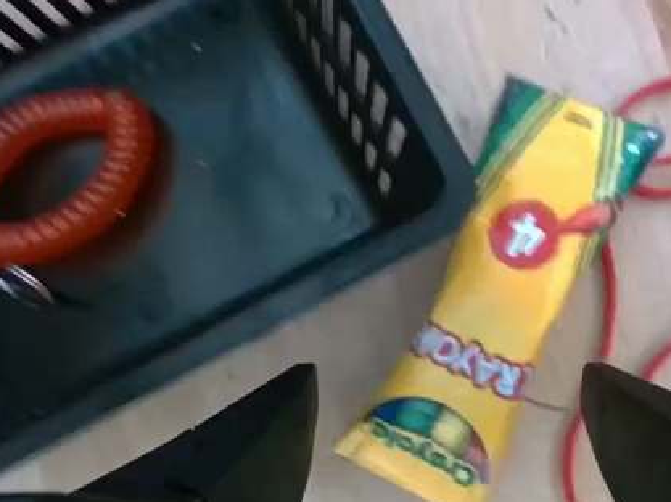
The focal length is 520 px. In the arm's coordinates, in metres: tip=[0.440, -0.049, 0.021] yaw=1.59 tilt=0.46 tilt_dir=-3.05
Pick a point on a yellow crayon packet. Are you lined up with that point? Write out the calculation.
Yellow crayon packet: at (501, 301)
Going straight down, the gripper lands at: (447, 380)
Gap right in the picture ≈ 0.010 m
Gap up in the picture ≈ 0.016 m
Picture right, in the arm's axes = (cos(yaw), sin(yaw)) = (cos(1.59), sin(1.59)) = (-0.019, 1.000)
Picture up, in the arm's axes = (-sin(yaw), cos(yaw)) = (-1.000, -0.019)
Move = gap right × picture right + gap up × picture up = 0.010 × (-0.019, 1.000) + 0.016 × (-1.000, -0.019) = (-0.016, 0.010) m
Goal = tip + move = (0.440, -0.049) + (-0.016, 0.010) = (0.424, -0.039) m
Distance to move = √((-0.016)² + 0.010²) = 0.019 m
Lined up (within 0.02 m)? 0.019 < 0.02, so yes
